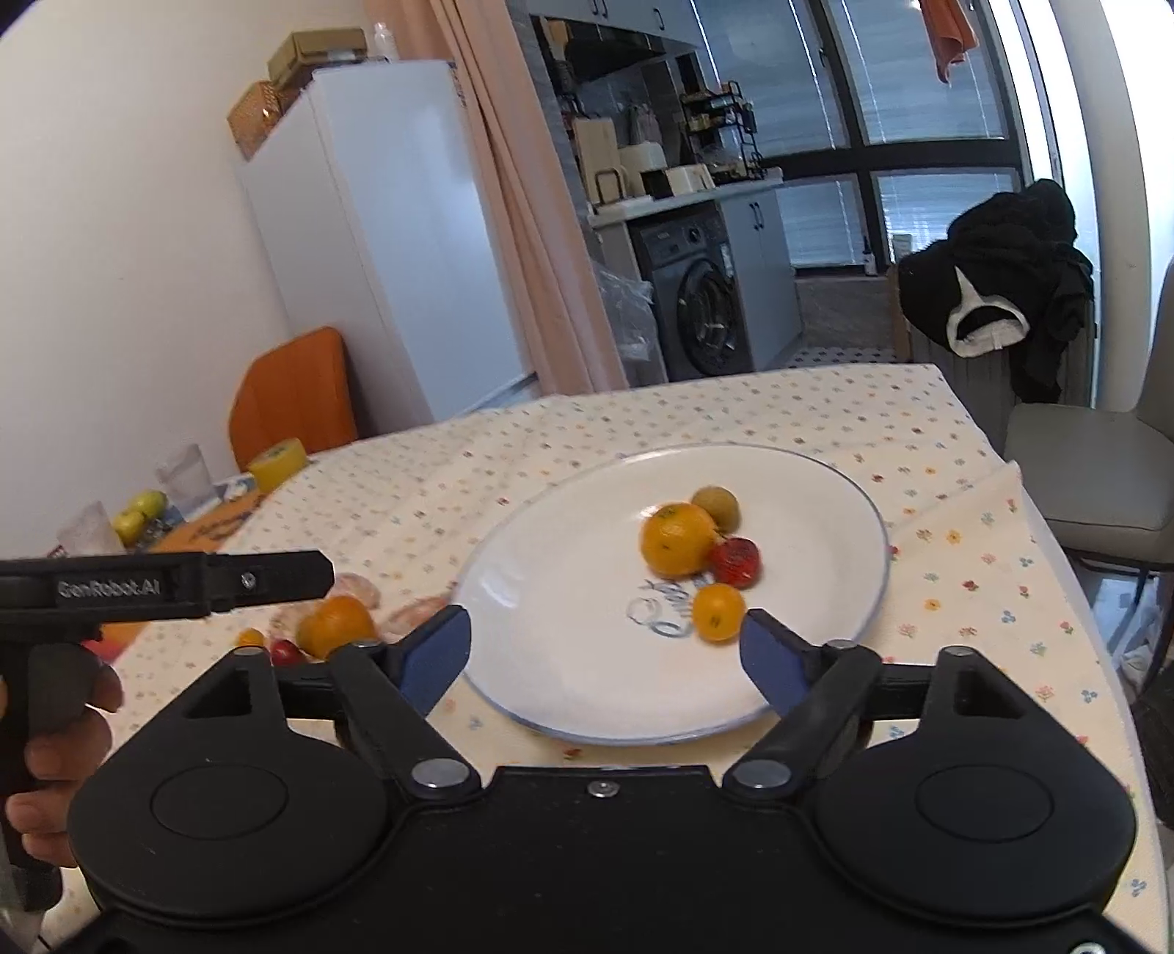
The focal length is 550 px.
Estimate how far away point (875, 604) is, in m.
0.181
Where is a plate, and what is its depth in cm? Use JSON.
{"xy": [558, 610], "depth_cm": 28.0}
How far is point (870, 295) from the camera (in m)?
2.302
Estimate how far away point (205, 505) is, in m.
0.672
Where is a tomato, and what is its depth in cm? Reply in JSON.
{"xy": [734, 562], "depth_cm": 25.1}
